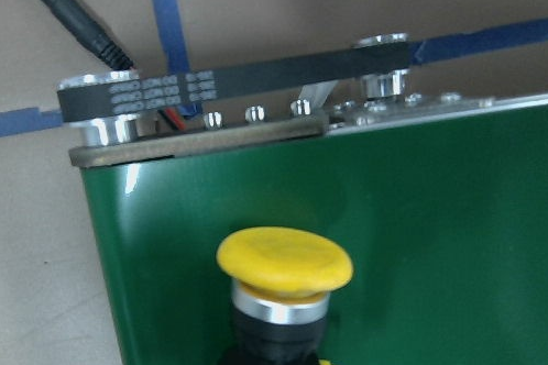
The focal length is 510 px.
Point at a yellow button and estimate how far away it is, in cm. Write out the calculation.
Pixel: (285, 262)
Edge pixels: (218, 262), (351, 262)
Apparent size = 351 - 218 = 133 px
Real size ~ 4.1 cm
Depth = focal length * real size / apparent size = 510 * 4.1 / 133 = 15.7 cm
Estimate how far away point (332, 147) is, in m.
0.160
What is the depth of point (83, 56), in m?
0.216
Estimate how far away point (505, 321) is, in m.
0.182
